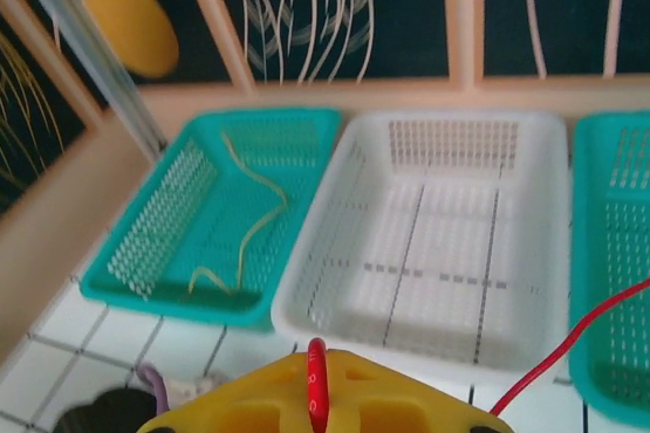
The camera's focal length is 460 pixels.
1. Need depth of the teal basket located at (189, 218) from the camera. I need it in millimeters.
The teal basket located at (189, 218) sits about 719 mm away.
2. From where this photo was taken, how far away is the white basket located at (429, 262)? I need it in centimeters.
57.1 cm, roughly.
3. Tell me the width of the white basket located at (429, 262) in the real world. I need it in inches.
10.5 in
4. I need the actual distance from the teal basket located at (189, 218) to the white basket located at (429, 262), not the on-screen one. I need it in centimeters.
Somewhere around 36.9 cm.
